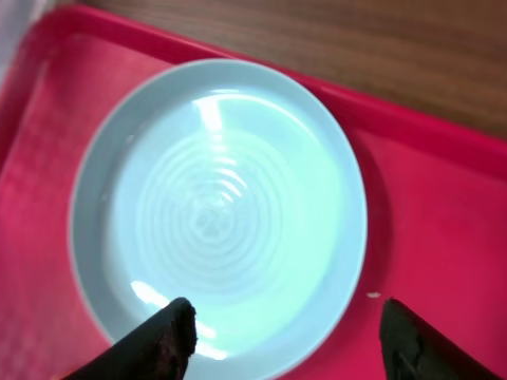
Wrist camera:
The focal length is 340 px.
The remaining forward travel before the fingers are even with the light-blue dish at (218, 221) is 0.111 meters.
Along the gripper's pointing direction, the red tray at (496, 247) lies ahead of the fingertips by 0.070 meters.
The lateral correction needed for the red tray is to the right.
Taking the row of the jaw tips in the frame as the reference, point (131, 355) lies below it.
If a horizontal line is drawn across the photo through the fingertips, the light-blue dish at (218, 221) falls above it.
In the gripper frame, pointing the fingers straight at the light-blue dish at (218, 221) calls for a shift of 0.042 meters left and 0.034 meters down.
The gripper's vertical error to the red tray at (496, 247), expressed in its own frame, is 0.025 meters down.
